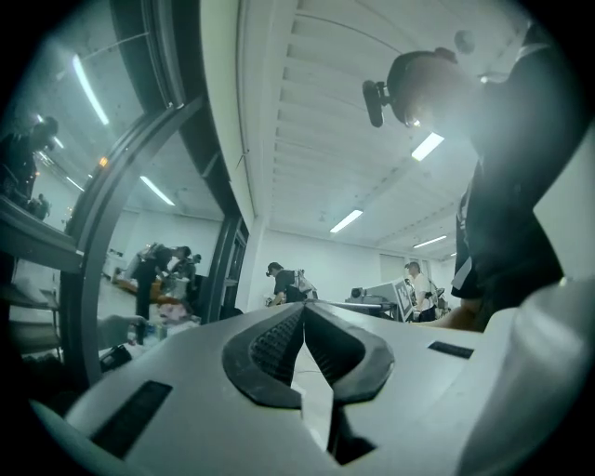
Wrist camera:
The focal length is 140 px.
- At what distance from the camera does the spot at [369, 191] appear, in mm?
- Looks like 2339 mm.
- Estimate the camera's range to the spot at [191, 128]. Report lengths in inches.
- Roughly 32.4 in from the viewpoint.
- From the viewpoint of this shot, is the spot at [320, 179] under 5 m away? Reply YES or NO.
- YES
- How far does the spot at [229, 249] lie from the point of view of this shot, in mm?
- 1935 mm, roughly.
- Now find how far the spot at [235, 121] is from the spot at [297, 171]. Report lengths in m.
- It's about 1.289 m.
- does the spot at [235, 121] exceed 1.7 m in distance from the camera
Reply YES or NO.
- NO
